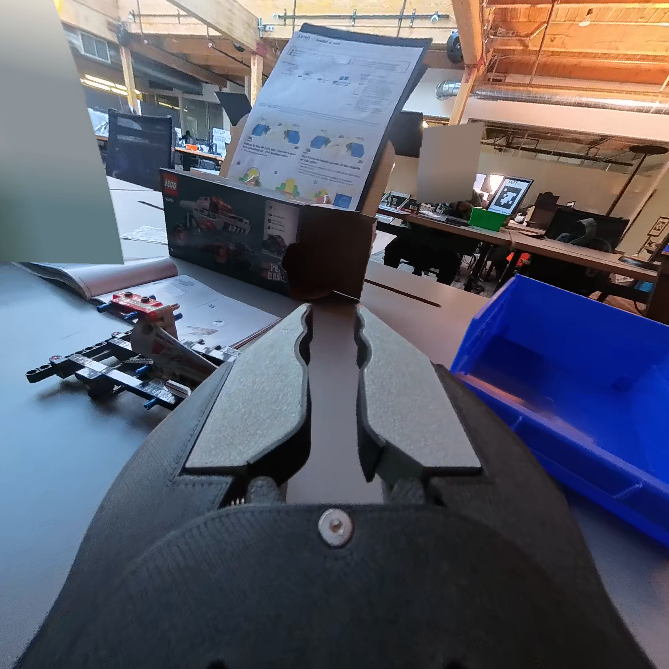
**How much farther than the surface at (375, 122) is the surface at (160, 197) from the camera?**
16.7 in farther.

**How much farther than the surface at (639, 452) is the surface at (568, 260) from the camera?**
44.1 in farther.

**How much farther than the surface at (145, 344) is the surface at (466, 8) from the camera?**
129.8 in farther.

**From this vantage point, how far off is the surface at (75, 552)?**
I'd estimate 5.7 in.

**I need the actual distance from the surface at (75, 552) to the surface at (145, 344), not the on-screen one.**
They're about 4.4 in apart.

